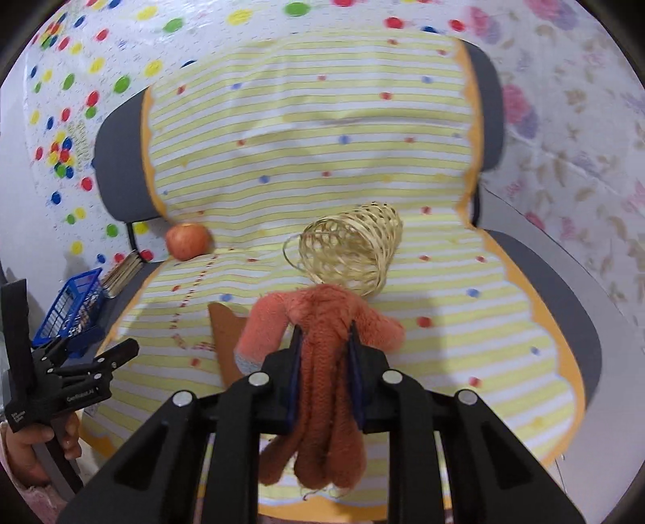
[request] How far away does the spot at <248, 69> sit from the point where this was shot? (Unit: mm)
[reply] approx. 271 millimeters
[request] Need the farther of the spot at <371, 169> and the spot at <351, 425> from the camera.
[reply] the spot at <371, 169>
[request] The spot at <360, 406> is how far from the camera? (Unit: mm)
[reply] approx. 70 millimeters
[request] depth from camera for the spot at <245, 337>
(Unit: mm)
[reply] approx. 151 millimeters
